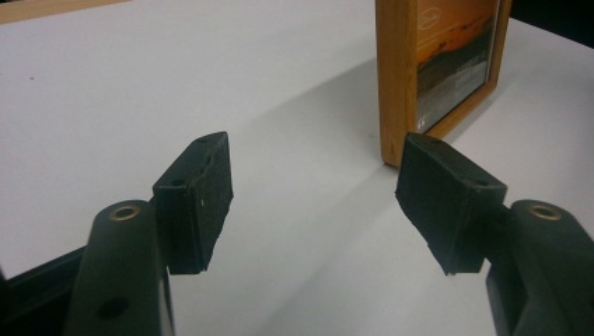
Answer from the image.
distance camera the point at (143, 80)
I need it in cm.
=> 24.7 cm
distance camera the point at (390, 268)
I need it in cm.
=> 17.1 cm
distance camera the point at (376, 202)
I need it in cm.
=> 20.1 cm
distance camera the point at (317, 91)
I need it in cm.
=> 27.1 cm
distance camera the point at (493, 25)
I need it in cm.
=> 26.2 cm
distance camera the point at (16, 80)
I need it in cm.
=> 22.7 cm
